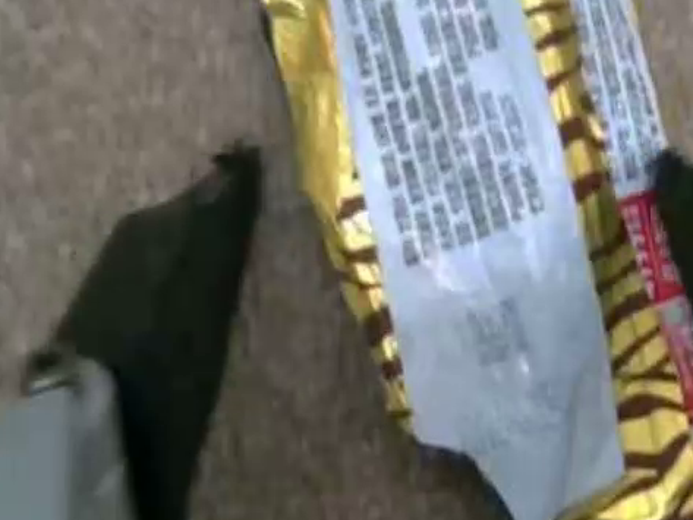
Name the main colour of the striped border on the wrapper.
Gold with brown stripes
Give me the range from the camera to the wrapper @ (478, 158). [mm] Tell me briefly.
Roughly 126 mm.
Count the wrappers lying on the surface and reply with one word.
One
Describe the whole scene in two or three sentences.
A shiny, crumpled wrapper with printed panels lies on a brownish, carpet-like surface. Dark gripper fingers reach in from the left and right edges, with a grey part at the lower left. The picture is somewhat blurry, so the printed text is hard to read.
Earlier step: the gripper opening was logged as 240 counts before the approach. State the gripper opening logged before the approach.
240 counts
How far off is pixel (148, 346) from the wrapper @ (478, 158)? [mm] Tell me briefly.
65 mm or so.
